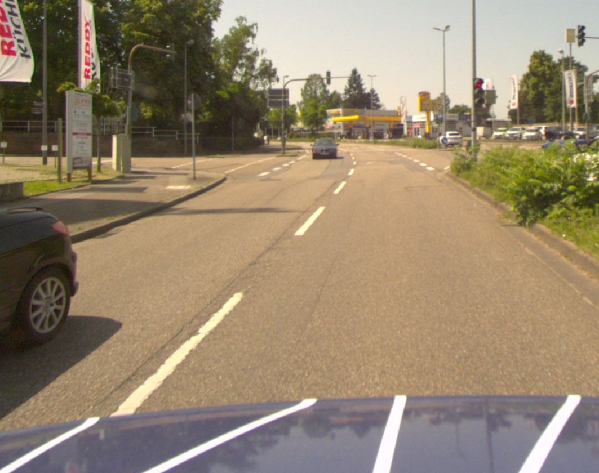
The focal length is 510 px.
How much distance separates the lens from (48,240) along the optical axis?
4696 mm

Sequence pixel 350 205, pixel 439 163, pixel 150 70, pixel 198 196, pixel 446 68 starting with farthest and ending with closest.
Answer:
pixel 150 70 → pixel 446 68 → pixel 439 163 → pixel 198 196 → pixel 350 205

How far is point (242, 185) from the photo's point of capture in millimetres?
18358

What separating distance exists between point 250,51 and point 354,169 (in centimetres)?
4057

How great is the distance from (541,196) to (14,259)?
22.1 ft

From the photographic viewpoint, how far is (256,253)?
26.0ft

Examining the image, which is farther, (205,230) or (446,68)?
(446,68)

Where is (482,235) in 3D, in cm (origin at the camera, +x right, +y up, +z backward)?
(295, -1, -794)

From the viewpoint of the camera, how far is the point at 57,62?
4442cm

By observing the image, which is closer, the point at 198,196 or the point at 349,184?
the point at 198,196

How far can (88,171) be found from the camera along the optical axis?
60.9 ft

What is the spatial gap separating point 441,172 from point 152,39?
3382 centimetres

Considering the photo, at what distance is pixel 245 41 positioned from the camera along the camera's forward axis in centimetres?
5767

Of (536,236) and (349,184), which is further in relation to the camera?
(349,184)

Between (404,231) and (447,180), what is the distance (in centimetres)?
873

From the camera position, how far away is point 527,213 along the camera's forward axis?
299 inches

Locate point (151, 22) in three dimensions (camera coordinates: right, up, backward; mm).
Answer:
(-12143, 18064, -44000)

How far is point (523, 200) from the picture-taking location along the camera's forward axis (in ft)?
24.9

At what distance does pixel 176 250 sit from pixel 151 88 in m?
41.8

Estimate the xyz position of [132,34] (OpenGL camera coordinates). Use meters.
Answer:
(-13.47, 16.80, -43.60)

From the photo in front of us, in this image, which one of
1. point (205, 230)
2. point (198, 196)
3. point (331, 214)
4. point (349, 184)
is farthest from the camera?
point (349, 184)

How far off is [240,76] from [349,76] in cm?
2322

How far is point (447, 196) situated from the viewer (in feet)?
42.0
